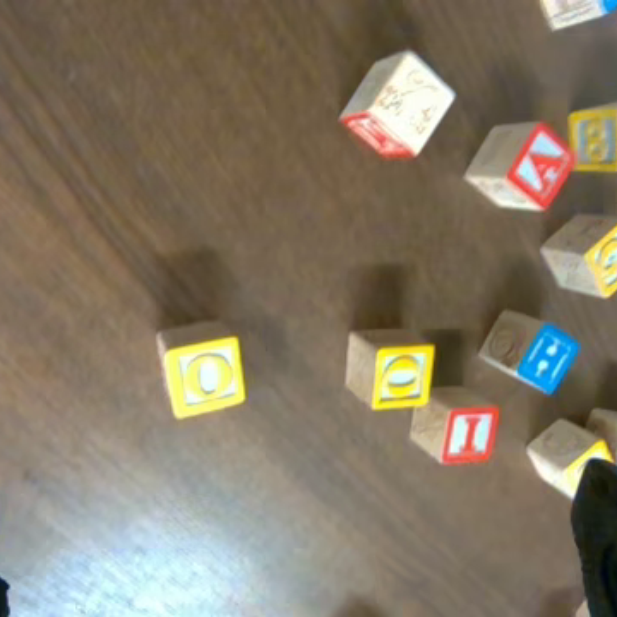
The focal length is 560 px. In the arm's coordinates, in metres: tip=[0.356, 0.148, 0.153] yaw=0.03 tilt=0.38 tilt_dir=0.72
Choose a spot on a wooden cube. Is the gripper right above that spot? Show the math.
Wooden cube: pixel (595, 257)
Where the gripper would land: (155, 307)
Error right in the image ~ 0.217 m
Error up in the image ~ 0.020 m
Image right, in the arm's axes = (cos(yaw), sin(yaw)) = (cos(0.03), sin(0.03)) = (1.000, 0.030)
Image up, in the arm's axes = (-sin(yaw), cos(yaw)) = (-0.030, 1.000)
Move = error right * image right + error up * image up = 0.217 * (1.000, 0.030) + 0.020 * (-0.030, 1.000) = (0.216, 0.027) m
New position = tip + move = (0.356, 0.148) + (0.216, 0.027) = (0.572, 0.175) m
Length of the move = sqrt(0.216**2 + 0.027**2) = 0.218 m
Lined up (within 0.02 m)? 0.218 >= 0.02, so no
